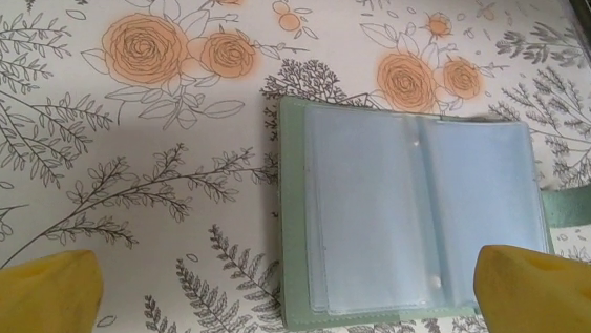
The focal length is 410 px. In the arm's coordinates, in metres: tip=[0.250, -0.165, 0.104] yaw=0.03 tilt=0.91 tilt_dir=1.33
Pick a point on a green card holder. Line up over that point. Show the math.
Green card holder: pixel (582, 205)
Going straight down, the gripper lands at: (219, 279)
Error right in the picture ≈ 0.214 m
Error up in the picture ≈ 0.041 m
Picture right, in the arm's axes = (cos(yaw), sin(yaw)) = (cos(0.03), sin(0.03)) = (1.000, 0.030)
Picture up, in the arm's axes = (-sin(yaw), cos(yaw)) = (-0.030, 1.000)
Move = error right × picture right + error up × picture up = 0.214 × (1.000, 0.030) + 0.041 × (-0.030, 1.000) = (0.213, 0.047) m
New position = tip + move = (0.250, -0.165) + (0.213, 0.047) = (0.463, -0.118) m
Distance to move = √(0.213² + 0.047²) = 0.218 m
Lined up before the move (within 0.02 m)? 0.218 ≥ 0.02, so no
